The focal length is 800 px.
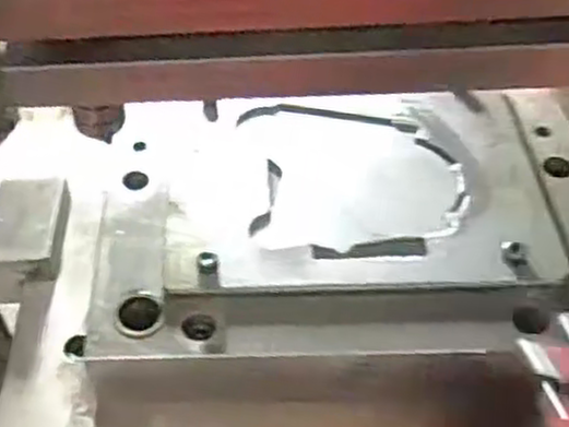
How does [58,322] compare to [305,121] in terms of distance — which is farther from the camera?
[305,121]

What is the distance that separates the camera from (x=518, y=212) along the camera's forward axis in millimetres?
512

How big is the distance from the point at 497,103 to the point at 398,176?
0.103m

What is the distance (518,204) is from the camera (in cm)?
51.7

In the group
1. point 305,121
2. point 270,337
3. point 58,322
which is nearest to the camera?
point 270,337

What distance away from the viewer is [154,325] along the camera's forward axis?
1.513 ft

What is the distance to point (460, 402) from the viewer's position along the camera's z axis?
0.474 meters

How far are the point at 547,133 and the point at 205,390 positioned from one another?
29.4 cm

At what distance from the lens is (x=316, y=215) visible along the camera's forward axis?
515 millimetres

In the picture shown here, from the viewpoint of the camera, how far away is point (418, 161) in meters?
0.551

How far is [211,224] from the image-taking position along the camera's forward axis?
50.7 cm

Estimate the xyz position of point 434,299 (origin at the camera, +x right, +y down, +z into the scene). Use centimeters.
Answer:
(8.4, 4.9, 47.6)

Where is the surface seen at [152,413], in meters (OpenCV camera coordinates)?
(-0.079, 0.119, 0.476)

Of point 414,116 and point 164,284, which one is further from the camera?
point 414,116

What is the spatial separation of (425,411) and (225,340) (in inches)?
4.89

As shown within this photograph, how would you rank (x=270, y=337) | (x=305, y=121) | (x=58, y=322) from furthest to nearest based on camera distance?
1. (x=305, y=121)
2. (x=58, y=322)
3. (x=270, y=337)

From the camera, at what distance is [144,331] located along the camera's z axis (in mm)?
458

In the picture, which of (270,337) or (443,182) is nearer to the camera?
(270,337)

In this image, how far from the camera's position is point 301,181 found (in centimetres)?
53.2

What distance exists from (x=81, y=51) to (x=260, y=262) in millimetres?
215

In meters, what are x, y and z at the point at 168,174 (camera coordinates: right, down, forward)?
(-0.079, -0.027, 0.538)

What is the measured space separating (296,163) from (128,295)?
148 millimetres
